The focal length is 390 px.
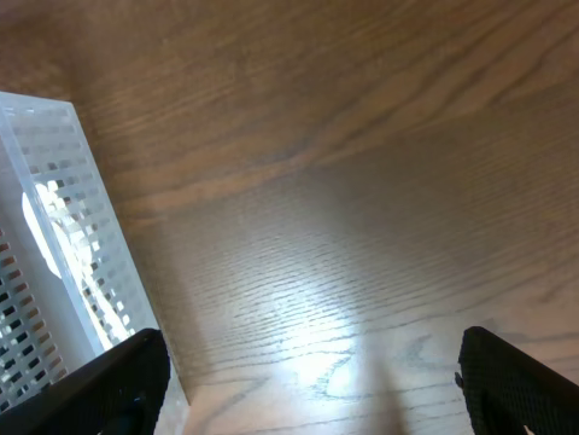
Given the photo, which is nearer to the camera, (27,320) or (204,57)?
(204,57)

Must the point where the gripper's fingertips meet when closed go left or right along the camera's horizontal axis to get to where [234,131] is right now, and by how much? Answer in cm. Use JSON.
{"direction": "left", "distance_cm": 4.9}

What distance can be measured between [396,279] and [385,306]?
0.091 feet

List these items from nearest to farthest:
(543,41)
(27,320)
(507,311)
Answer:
(543,41) → (507,311) → (27,320)

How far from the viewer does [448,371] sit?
0.362 metres

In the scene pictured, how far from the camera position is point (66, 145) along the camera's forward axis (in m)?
0.316

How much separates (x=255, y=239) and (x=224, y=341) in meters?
0.109

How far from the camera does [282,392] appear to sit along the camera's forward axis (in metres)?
0.389

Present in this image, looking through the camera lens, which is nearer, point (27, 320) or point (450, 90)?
point (450, 90)

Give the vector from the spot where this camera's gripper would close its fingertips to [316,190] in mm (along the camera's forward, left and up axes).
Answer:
(237, -19, 57)

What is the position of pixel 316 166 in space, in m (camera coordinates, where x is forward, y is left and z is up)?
(0.326, -0.023, 0.043)

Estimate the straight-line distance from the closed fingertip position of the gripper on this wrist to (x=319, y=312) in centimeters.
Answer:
27.3

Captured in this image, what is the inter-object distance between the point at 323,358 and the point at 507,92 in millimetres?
279

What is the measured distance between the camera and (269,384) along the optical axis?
1.277 feet

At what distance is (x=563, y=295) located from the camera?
1.079 ft

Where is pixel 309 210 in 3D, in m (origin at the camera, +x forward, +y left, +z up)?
(0.337, -0.017, 0.006)

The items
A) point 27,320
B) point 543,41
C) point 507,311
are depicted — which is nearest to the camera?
point 543,41

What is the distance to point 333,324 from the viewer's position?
36.3cm

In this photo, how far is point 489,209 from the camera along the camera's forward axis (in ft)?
1.044

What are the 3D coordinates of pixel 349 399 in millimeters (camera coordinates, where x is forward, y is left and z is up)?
(383, -59, -179)

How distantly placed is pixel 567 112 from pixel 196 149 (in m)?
0.299

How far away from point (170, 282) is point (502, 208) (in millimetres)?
301

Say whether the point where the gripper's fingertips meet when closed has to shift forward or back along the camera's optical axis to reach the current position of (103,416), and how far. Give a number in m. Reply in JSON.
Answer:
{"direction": "back", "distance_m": 0.025}

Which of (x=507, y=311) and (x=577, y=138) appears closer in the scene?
(x=577, y=138)

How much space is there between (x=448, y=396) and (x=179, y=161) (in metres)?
0.333

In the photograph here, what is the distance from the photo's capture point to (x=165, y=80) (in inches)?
12.72

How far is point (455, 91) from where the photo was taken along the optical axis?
0.978 ft
